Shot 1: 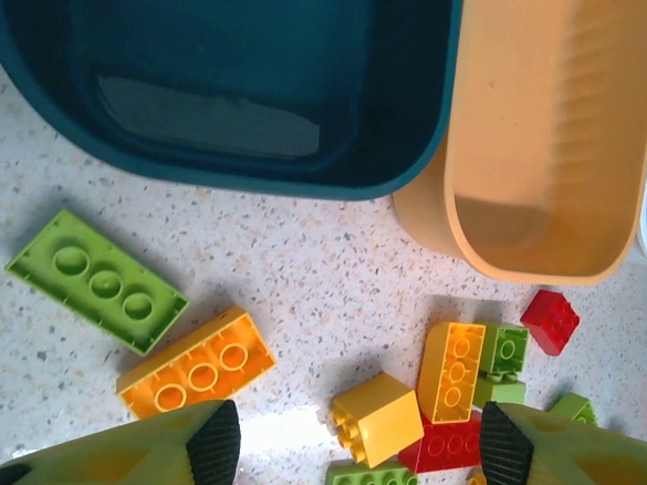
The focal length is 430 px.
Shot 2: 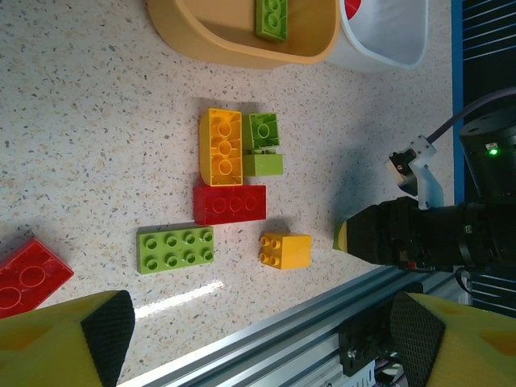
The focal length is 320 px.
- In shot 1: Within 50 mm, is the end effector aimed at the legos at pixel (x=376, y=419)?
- No
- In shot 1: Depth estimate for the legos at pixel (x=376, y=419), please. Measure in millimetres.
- Depth: 233 mm.
